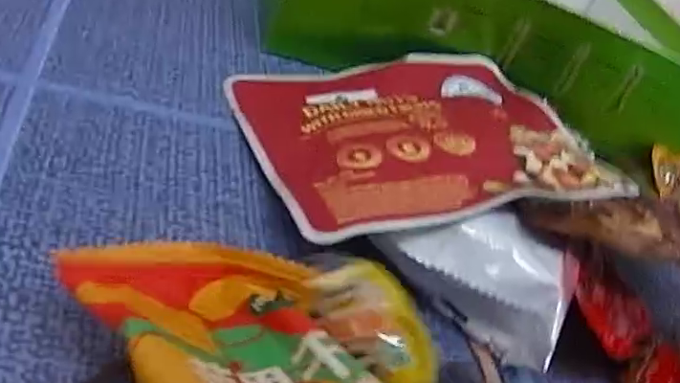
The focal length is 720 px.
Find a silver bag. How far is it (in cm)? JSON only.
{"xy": [488, 274], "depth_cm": 20.7}
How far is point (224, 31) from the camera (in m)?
0.322
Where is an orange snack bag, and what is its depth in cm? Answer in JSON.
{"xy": [288, 380], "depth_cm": 13.9}
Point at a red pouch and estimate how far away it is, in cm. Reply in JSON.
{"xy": [402, 149], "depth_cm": 23.7}
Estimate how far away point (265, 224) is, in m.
0.227
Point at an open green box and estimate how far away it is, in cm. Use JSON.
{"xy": [470, 14], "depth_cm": 31.0}
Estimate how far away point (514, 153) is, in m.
0.242
